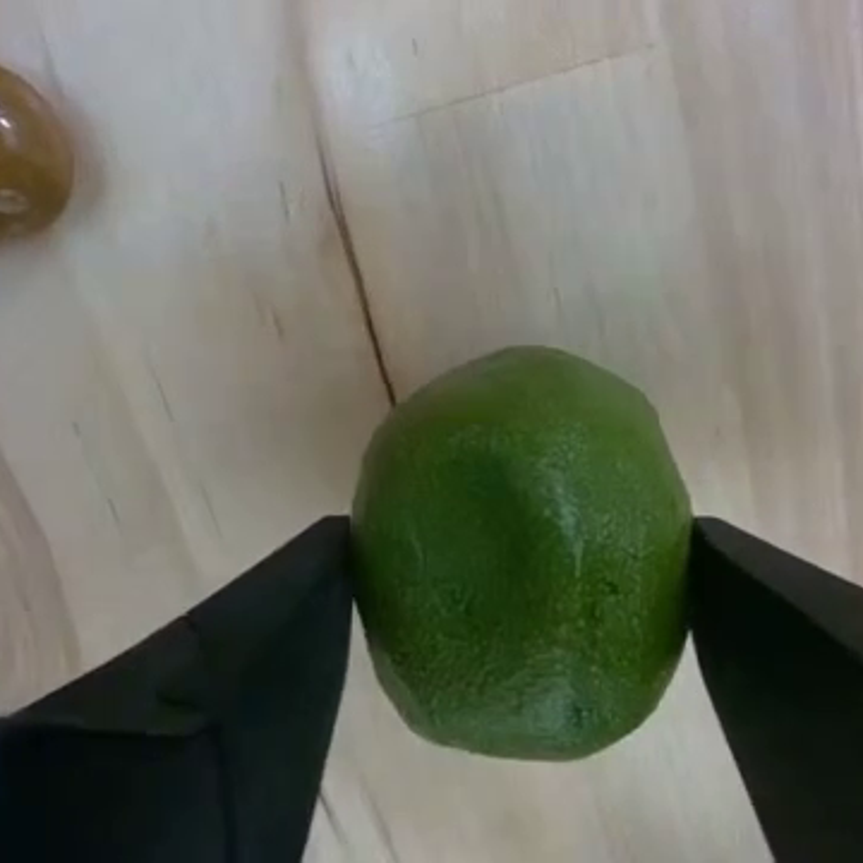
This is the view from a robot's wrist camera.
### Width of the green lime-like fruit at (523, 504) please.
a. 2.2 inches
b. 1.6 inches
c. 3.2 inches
b. 1.6 inches

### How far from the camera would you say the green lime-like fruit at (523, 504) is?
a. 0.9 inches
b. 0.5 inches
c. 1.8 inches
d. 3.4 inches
d. 3.4 inches

